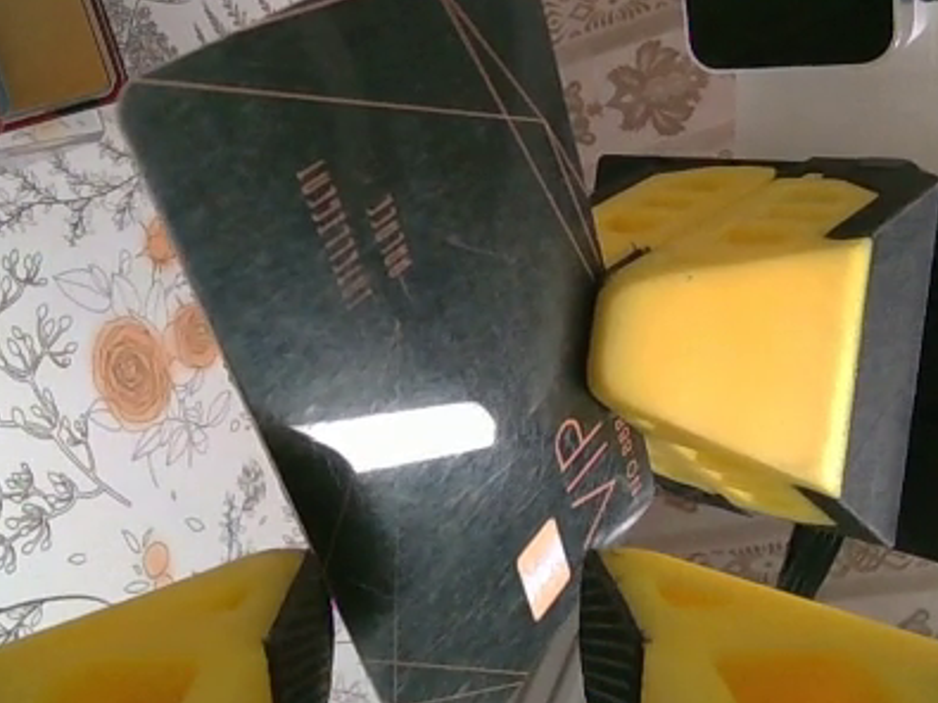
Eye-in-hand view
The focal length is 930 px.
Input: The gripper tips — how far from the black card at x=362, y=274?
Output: 3.4 centimeters
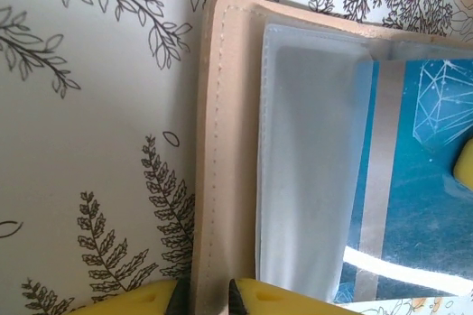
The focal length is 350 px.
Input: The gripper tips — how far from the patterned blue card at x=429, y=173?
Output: 8.9 centimeters
